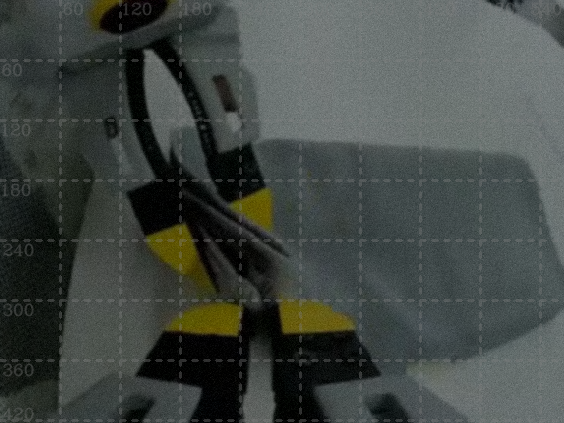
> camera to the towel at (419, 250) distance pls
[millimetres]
It's 232 millimetres away.
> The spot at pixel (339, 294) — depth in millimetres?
Somewhere near 207 millimetres.
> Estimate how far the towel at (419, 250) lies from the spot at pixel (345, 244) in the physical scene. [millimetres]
I get 61 millimetres.
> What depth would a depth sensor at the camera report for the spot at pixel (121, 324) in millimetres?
Somewhere near 174 millimetres.
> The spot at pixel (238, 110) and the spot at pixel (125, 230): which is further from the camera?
The spot at pixel (125, 230), by depth.
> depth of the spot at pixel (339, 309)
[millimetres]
Around 202 millimetres.
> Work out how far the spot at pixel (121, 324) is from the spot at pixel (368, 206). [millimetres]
Estimated: 191 millimetres.
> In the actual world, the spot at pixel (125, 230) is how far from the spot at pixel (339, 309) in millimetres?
Around 149 millimetres, point to point.
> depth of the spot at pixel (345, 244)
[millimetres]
Somewhere near 226 millimetres.
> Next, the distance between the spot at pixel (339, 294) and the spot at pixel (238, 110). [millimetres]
About 132 millimetres apart.
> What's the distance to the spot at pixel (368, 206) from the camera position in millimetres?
Looks like 245 millimetres.
